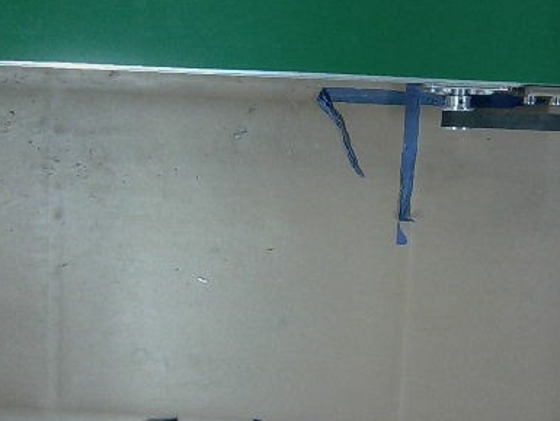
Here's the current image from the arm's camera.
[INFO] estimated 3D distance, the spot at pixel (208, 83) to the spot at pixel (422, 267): 7.7 inches
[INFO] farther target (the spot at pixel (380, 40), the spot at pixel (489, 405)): the spot at pixel (489, 405)
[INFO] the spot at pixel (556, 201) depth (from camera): 17.9 inches
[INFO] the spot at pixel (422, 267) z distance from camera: 18.5 inches
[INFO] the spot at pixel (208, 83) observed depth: 18.4 inches
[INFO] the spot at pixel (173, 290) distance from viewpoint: 19.3 inches
